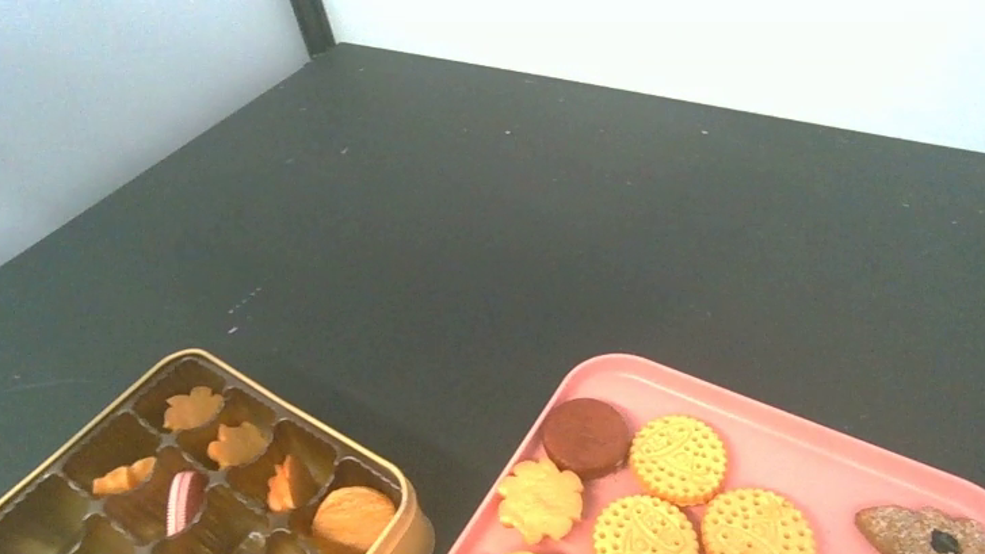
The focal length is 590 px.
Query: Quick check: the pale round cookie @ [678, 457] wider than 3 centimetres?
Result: yes
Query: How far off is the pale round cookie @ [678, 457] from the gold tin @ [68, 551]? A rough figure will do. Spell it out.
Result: thirty centimetres
